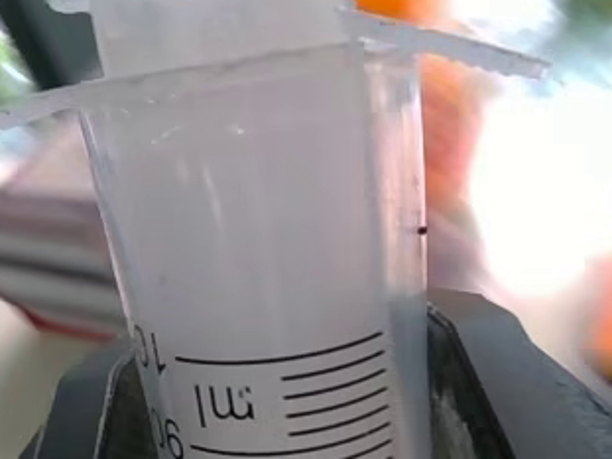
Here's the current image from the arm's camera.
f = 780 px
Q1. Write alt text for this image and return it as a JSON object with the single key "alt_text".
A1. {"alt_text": "Close-up of a clear plastic syringe with black ml markings between dark gripper fingers, against a blurred background"}

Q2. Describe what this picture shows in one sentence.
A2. A close-up of a translucent plastic syringe with black volume markings, held between dark gripper fingers in front of a blurry, brightly lit background.

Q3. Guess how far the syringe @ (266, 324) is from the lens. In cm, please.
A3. 7.6 cm

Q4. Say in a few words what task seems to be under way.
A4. Gripping a plastic syringe

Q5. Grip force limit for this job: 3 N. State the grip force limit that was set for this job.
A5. The grip force limit is 3 N.

